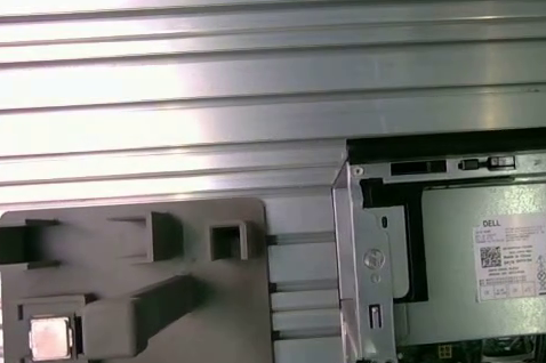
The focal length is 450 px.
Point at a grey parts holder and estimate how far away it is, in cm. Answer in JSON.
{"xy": [136, 304], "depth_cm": 24.0}
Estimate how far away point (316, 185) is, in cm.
38.6
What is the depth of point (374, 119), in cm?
38.9
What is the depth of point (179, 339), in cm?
37.2
